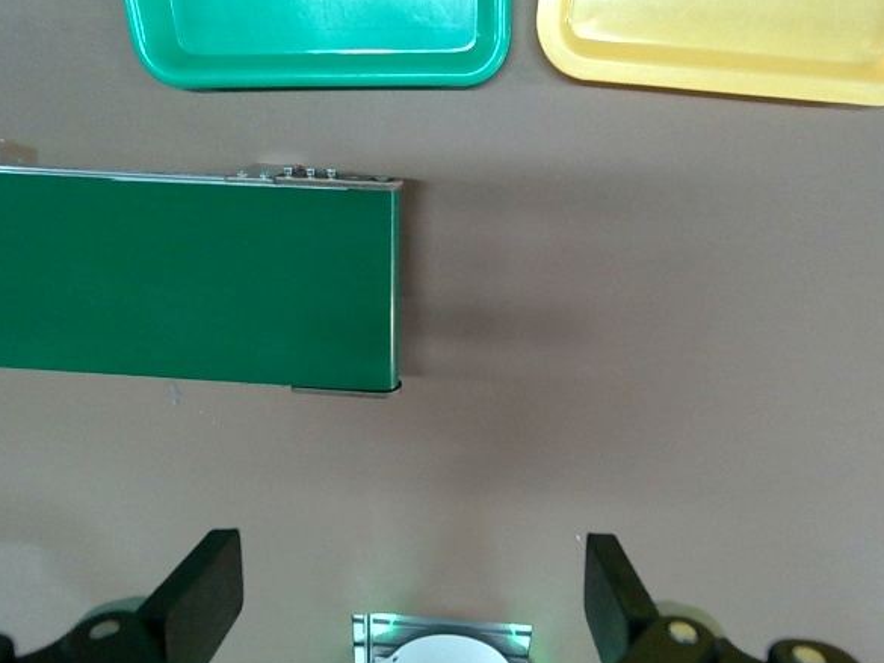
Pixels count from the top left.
Depth aside, aligning with the green tray at 209,29 needs a move of 6.3 in left and 9.6 in up.
To aim the arm at the yellow tray at 831,37, jog it 10.4 in right and 9.1 in up.
Projected onto the approach axis, the distance from the fingertips to the yellow tray at 831,37 comes to 9.8 in.
The distance from the camera to the green tray at 209,29 comes out to 15.9 in.
